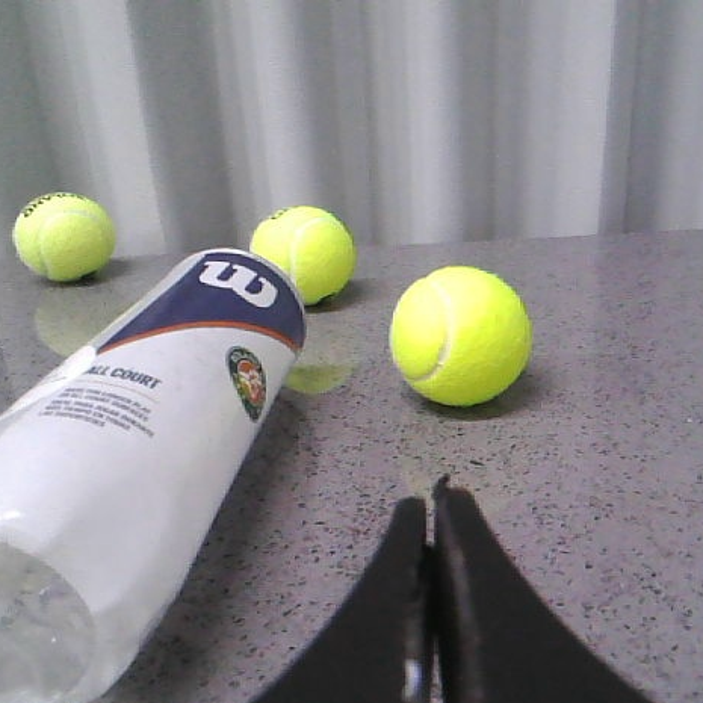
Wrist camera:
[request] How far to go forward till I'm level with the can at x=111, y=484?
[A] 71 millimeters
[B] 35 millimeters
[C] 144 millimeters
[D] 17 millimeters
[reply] [A] 71 millimeters
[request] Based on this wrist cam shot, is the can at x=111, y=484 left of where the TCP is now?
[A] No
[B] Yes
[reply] [B] Yes
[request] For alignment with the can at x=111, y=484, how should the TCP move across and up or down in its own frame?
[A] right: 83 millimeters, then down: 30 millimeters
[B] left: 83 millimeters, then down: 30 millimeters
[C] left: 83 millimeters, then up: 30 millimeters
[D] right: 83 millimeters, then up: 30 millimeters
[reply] [B] left: 83 millimeters, then down: 30 millimeters
